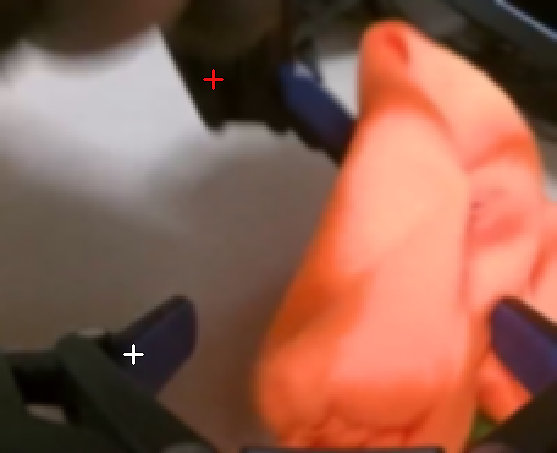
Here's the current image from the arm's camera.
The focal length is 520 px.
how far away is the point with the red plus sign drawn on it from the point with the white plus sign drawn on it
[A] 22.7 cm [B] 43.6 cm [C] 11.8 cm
[C] 11.8 cm
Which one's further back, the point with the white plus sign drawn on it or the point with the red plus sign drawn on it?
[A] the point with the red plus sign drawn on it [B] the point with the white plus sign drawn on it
[A] the point with the red plus sign drawn on it
